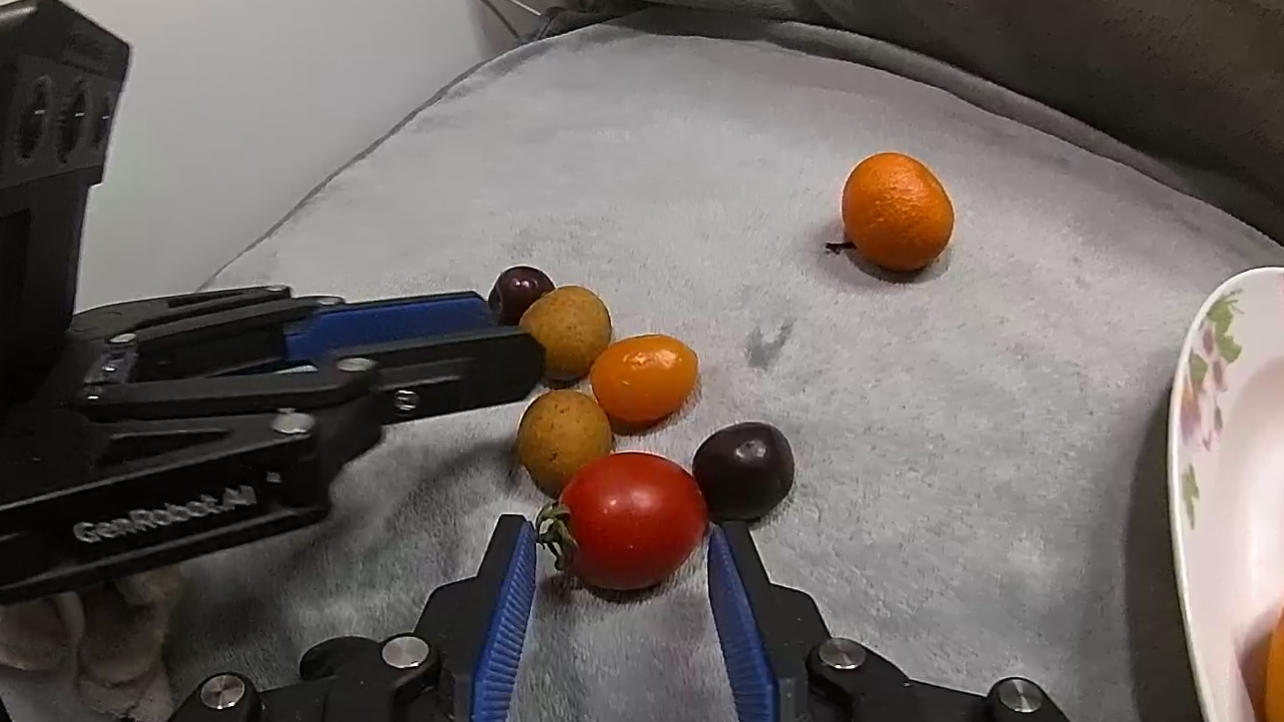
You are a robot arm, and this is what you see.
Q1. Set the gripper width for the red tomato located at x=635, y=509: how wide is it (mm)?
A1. 30 millimetres

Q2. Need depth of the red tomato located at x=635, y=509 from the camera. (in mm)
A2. 125 millimetres

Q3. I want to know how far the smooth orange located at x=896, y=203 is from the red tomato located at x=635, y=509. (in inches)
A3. 4.6 inches

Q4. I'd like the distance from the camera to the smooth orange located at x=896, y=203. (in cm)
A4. 16.2 centimetres

